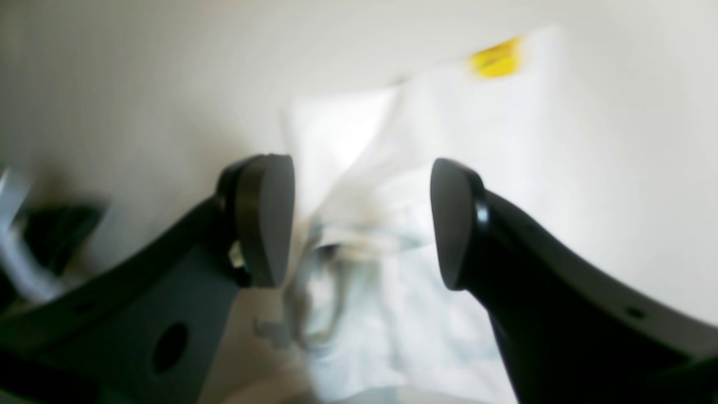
### What is the distance between the camera and the T-shirt at x=505, y=129?
1. 255 millimetres
2. 550 millimetres
1.

### How far away does the spot at x=286, y=65 sit from the point where this was shot?
1. 291 millimetres
2. 611 millimetres
1.

### What's the depth of the spot at x=647, y=231 in this frame?
1. 128 millimetres
2. 236 millimetres
2.

### distance from camera to the spot at x=678, y=90?
1. 53 millimetres
2. 110 millimetres
3. 231 millimetres
3.

### Find which of the spot at x=543, y=117 and the spot at x=147, y=209 lies farther from the camera.
1. the spot at x=543, y=117
2. the spot at x=147, y=209
2.

### Can you tell how far the spot at x=358, y=184 is from the camera?
1. 180 millimetres
2. 276 millimetres
2.

### does the spot at x=348, y=132 sit further than 400 millimetres away from the lens
1. No
2. Yes
1.

